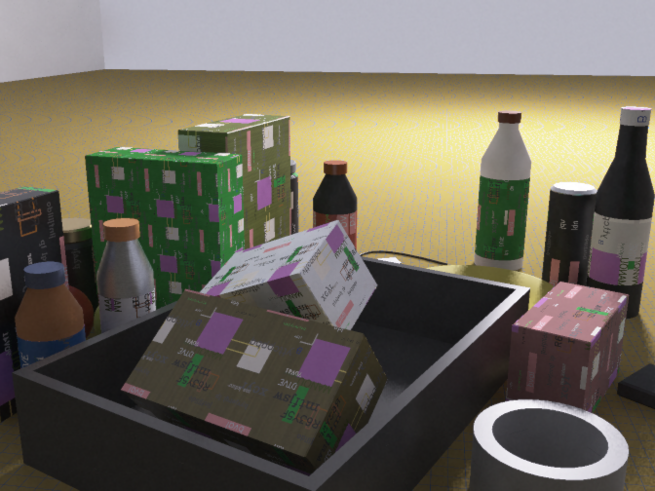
Input: Which is closer: the box near (258,380), the bottle near (503,197)?
Output: the box
Input: Which is closer: the point at (402,169), the point at (53,229)?
Output: the point at (53,229)
Input: Which is closer: the point at (355,442), the point at (79,281)?
Output: the point at (355,442)
Input: How far away from the viewer does the point at (337,278) sit?
Output: 581 millimeters
